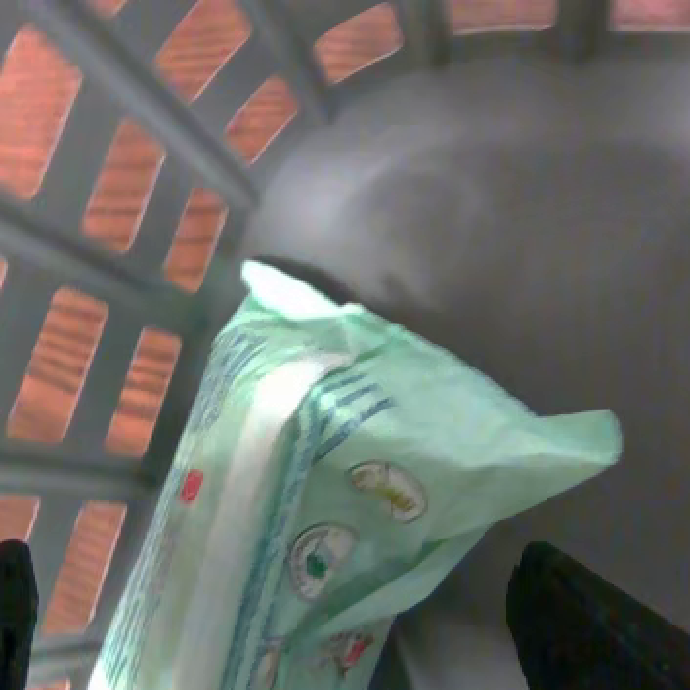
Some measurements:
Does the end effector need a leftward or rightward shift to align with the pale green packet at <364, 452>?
Right.

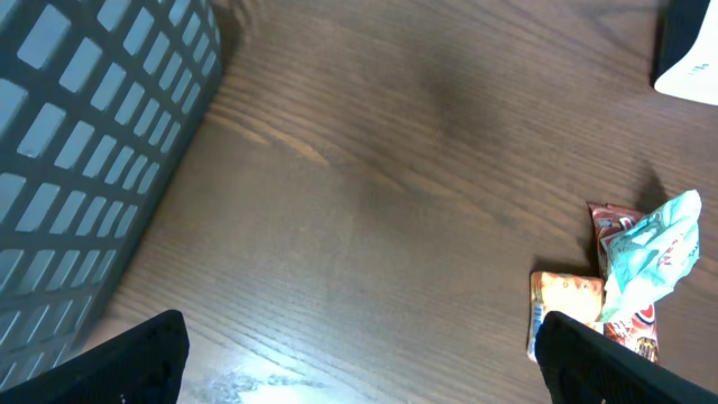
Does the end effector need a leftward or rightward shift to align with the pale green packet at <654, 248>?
Right.

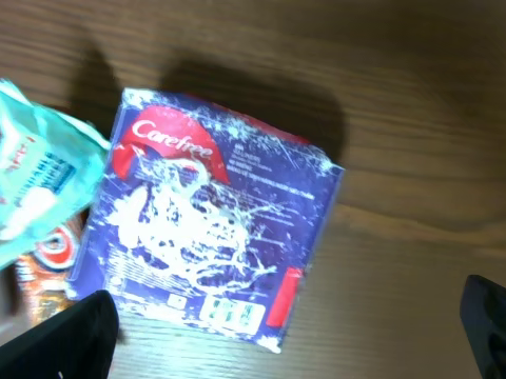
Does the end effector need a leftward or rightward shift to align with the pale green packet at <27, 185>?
Left.

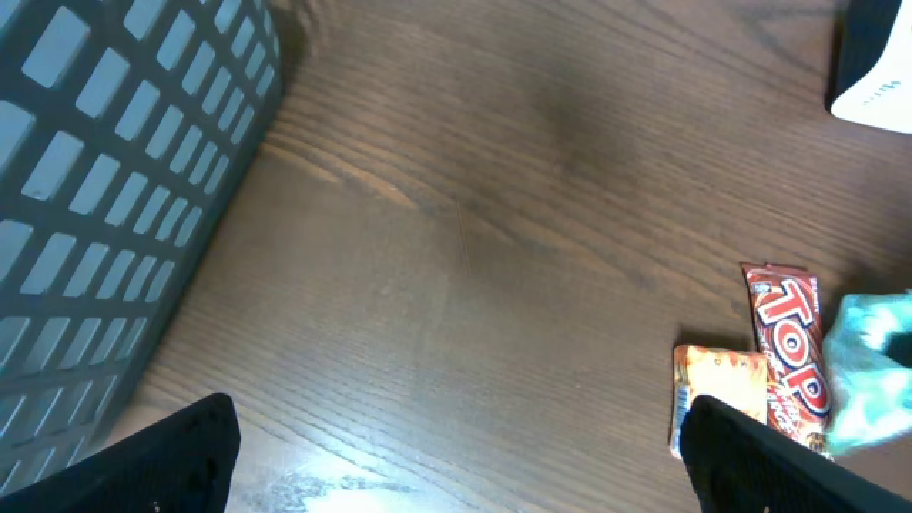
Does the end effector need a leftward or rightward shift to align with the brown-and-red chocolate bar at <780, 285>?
Right.

